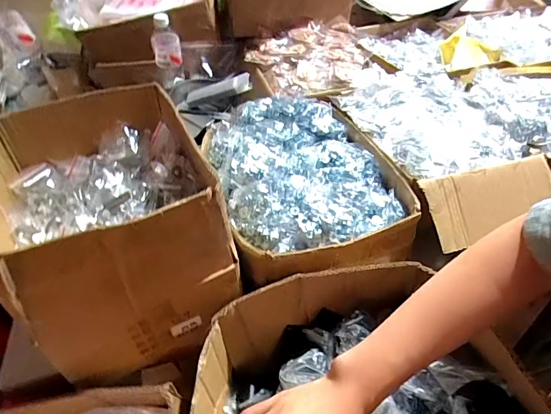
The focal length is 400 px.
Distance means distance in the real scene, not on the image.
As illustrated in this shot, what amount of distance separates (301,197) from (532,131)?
1.411 ft

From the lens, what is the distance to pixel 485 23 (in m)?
1.104

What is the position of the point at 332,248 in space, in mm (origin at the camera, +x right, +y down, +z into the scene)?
(77, 56, 538)

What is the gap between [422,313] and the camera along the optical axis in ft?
1.250

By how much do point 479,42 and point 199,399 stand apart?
1.074 m

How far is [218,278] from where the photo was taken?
20.11 inches

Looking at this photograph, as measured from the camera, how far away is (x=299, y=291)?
0.544 metres

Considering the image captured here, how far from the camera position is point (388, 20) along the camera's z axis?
3.559 feet

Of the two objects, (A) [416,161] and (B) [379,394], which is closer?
(B) [379,394]

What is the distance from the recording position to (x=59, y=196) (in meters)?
0.596

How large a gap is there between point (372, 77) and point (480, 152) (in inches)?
11.75

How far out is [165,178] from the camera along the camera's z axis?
0.554 metres

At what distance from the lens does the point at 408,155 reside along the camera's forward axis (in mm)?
653

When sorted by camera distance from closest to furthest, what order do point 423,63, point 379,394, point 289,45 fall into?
point 379,394 → point 289,45 → point 423,63

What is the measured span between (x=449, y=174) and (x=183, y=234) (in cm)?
42.3

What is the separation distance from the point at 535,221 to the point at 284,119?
17.66 inches

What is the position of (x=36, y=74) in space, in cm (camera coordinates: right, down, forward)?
(-59.0, -32.7, 101.8)

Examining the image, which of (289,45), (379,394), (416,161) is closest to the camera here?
(379,394)

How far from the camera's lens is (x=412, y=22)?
1094 mm

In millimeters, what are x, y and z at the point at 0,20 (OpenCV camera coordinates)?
(-659, -448, 991)

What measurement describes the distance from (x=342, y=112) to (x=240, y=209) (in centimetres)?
30.9

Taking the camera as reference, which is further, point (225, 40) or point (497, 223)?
point (225, 40)

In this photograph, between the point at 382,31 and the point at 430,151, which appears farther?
the point at 382,31
